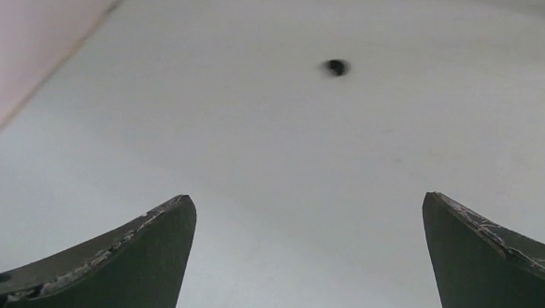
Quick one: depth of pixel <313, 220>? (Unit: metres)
0.42 metres.
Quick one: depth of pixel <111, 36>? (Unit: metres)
0.62 metres.
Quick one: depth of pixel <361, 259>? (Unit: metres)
0.39 metres.
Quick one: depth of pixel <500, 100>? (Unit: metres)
0.43 metres.
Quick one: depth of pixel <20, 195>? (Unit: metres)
0.52 metres.
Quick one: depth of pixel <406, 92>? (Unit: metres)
0.46 metres.
